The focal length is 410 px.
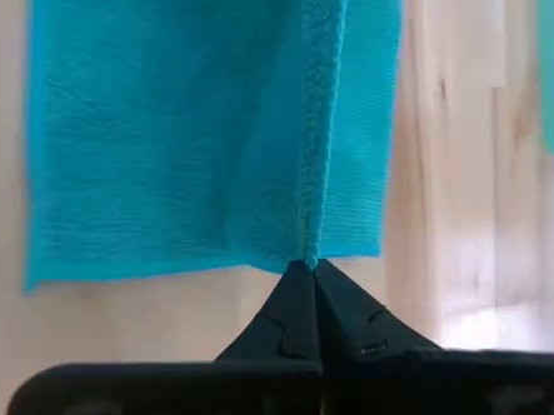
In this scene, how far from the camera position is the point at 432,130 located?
0.728 ft

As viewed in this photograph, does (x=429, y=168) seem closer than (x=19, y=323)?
No

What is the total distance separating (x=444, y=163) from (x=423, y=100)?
3.9cm

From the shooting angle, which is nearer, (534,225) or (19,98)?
(19,98)

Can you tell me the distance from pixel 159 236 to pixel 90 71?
0.181 ft

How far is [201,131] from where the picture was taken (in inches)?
5.55

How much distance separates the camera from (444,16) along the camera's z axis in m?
0.221

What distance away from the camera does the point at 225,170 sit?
0.146m

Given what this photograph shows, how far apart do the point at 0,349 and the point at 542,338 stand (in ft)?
1.215

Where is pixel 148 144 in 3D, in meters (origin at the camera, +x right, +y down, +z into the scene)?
(-0.042, -0.020, 0.130)

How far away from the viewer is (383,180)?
200 millimetres

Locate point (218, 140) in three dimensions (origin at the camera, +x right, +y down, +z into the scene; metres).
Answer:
(-0.021, -0.024, 0.144)

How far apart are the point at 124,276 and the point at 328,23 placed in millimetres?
105

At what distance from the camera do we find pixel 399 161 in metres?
0.207

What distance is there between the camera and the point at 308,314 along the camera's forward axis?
0.074 meters

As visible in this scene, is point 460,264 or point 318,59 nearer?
point 318,59

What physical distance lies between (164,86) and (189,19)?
2.5 centimetres

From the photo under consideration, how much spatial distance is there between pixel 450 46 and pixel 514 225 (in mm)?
138

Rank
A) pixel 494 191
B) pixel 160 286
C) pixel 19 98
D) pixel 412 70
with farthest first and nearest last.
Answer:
1. pixel 494 191
2. pixel 412 70
3. pixel 160 286
4. pixel 19 98

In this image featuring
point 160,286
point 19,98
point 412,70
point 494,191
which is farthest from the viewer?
point 494,191

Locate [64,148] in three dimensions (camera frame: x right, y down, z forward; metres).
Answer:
(-0.062, -0.017, 0.116)

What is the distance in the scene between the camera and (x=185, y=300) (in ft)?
0.468

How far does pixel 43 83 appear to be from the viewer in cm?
11.1
